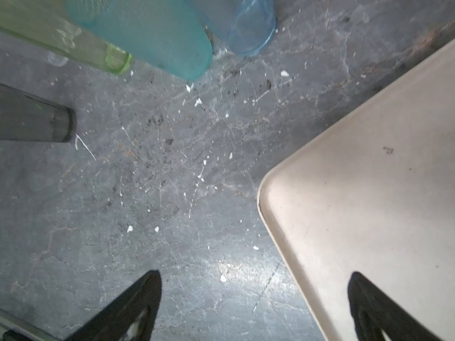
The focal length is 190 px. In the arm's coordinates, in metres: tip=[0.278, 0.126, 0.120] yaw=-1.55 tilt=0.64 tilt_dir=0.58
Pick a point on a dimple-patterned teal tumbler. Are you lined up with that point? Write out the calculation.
Dimple-patterned teal tumbler: at (157, 29)
Where the gripper would land if lowered vertically: (290, 230)
Error right in the picture ≈ -0.096 m
Error up in the picture ≈ 0.168 m
Picture right, in the arm's axes = (cos(yaw), sin(yaw)) = (cos(-1.55), sin(-1.55)) = (0.021, -1.000)
Picture up, in the arm's axes = (-sin(yaw), cos(yaw)) = (1.000, 0.021)
Move = error right · picture right + error up · picture up = -0.096 · (0.021, -1.000) + 0.168 · (1.000, 0.021) = (0.166, 0.100) m
New position = tip + move = (0.278, 0.126) + (0.166, 0.100) = (0.444, 0.226) m
Distance to move = √(0.166² + 0.100²) = 0.194 m
Lined up (within 0.02 m)? 0.194 ≥ 0.02, so no
